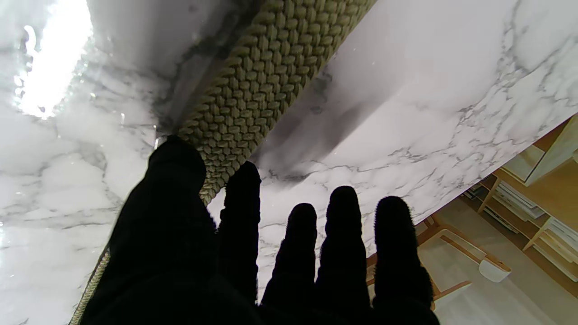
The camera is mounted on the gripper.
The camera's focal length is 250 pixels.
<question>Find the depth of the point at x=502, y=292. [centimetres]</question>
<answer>around 51.5 centimetres</answer>
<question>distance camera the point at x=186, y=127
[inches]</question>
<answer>around 3.9 inches</answer>
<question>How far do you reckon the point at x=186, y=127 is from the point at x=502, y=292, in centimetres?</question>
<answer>around 70.7 centimetres</answer>
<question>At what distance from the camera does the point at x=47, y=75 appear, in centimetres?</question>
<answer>around 7.7 centimetres</answer>
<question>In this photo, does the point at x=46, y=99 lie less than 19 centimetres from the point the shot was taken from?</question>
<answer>yep</answer>
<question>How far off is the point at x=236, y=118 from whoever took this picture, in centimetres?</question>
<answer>around 9.8 centimetres</answer>
